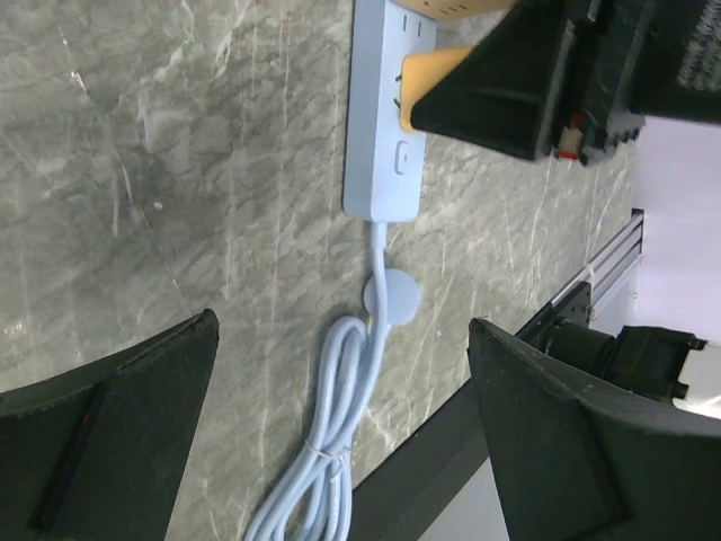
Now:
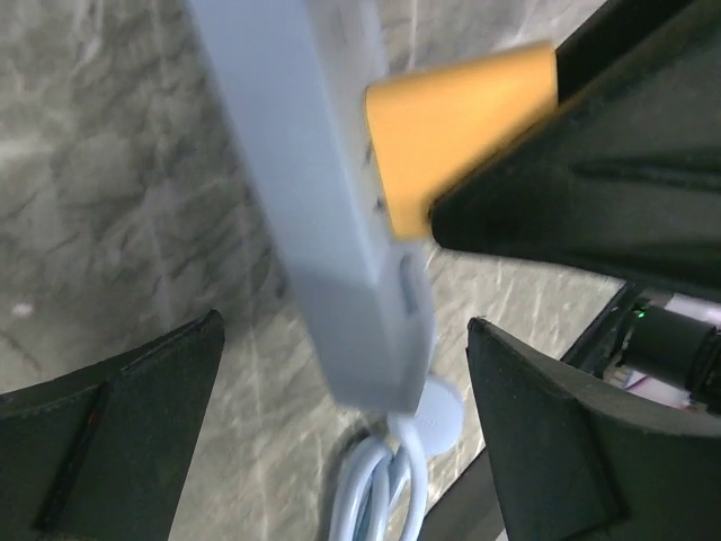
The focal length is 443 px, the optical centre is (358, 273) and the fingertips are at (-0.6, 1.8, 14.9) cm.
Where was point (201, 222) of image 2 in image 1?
[257, 177]
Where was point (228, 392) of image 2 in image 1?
[255, 297]
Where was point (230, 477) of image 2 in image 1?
[247, 365]
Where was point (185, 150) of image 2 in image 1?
[256, 133]
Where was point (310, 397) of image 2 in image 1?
[306, 319]
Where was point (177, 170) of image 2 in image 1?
[249, 143]
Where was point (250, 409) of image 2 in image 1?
[267, 315]
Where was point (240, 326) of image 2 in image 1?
[269, 252]
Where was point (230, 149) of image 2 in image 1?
[278, 138]
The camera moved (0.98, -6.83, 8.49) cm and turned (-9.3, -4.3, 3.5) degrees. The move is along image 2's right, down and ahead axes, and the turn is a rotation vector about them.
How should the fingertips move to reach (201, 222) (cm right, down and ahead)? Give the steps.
Same point in image 1: (257, 177)
Lens distortion: small
Corrected for the turn = (257, 177) rotated by (9.3, 4.3, -3.5) degrees = (279, 106)
Disparity in y = 106 − 222 = -116 px
Pixels from centre = 106 − 273 = -167 px
Depth = (focal length × move down − pixels from centre × move ahead) / disparity = (443 × (-6.83) − (-167) × 8.49) / (-116) = (-3025.69 − (-1417.83)) / (-116) = -1607.86 / (-116) = 13.9 cm
Right of the camera = (x − centre x) × depth / focal length = (201 − 358) × 13.9 / 443 = -4.9 cm
Down from the camera = (y − centre y) × depth / focal length = (222 − 273) × 13.9 / 443 = -1.6 cm
Offset = (right, down, depth) − fingertips = (-4.9, -1.6, 13.9) − (-0.6, 1.8, 14.9) = (-4.3, -3.4, -1.0) cm
If I closed now, would that point be between the fingertips? no
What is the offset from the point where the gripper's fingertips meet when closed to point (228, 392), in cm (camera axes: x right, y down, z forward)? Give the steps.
Same point in image 1: (255, 297)
Lens distortion: small
Corrected for the turn = (255, 297) rotated by (9.3, 4.3, -3.5) degrees = (289, 230)
Disparity in y = 230 − 392 = -162 px
Pixels from centre = 230 − 273 = -43 px
Depth = (focal length × move down − pixels from centre × move ahead) / disparity = (443 × (-6.83) − (-43) × 8.49) / (-162) = (-3025.69 − (-365.07)) / (-162) = -2660.62 / (-162) = 16.4 cm
Right of the camera = (x − centre x) × depth / focal length = (228 − 358) × 16.4 / 443 = -4.8 cm
Down from the camera = (y − centre y) × depth / focal length = (392 − 273) × 16.4 / 443 = 4.4 cm
Offset = (right, down, depth) − fingertips = (-4.8, 4.4, 16.4) − (-0.6, 1.8, 14.9) = (-4.2, 2.6, 1.5) cm
If I closed now, would that point be between the fingertips? no
